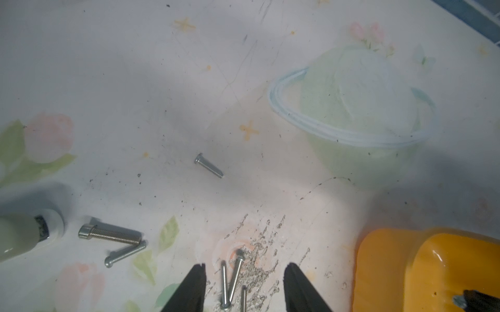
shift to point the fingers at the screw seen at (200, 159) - left: 4.7 cm, up: 1.0 cm
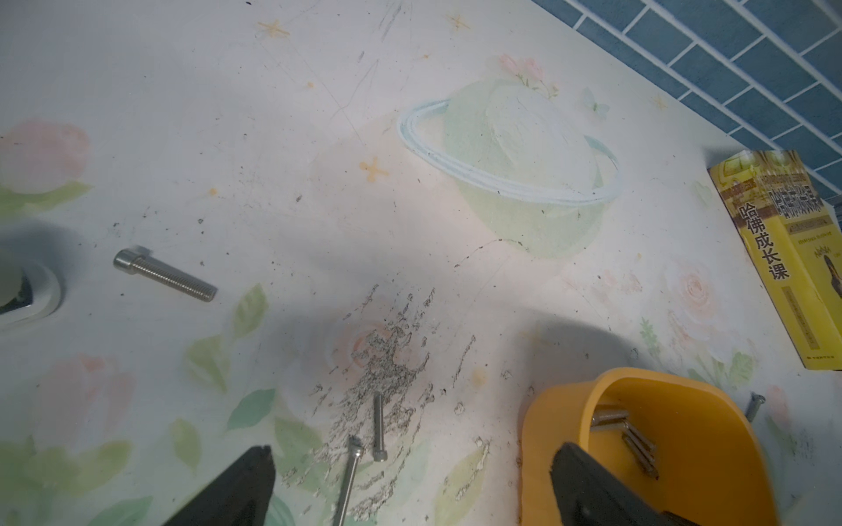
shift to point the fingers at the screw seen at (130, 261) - left: 15.8 cm, up: 2.3 cm
